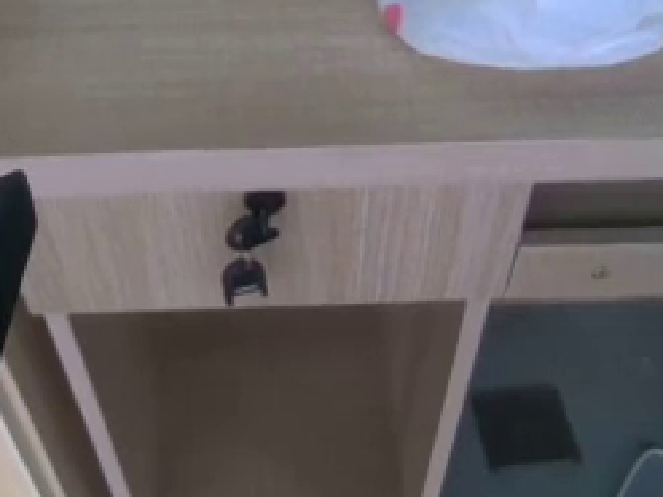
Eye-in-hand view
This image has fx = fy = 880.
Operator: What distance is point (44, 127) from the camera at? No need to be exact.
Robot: 42 cm
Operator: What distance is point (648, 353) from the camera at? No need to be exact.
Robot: 115 cm
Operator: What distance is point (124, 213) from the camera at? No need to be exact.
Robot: 46 cm
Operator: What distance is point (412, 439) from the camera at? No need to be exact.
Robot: 83 cm
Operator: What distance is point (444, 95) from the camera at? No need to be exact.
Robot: 45 cm
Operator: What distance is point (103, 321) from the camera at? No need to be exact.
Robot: 66 cm
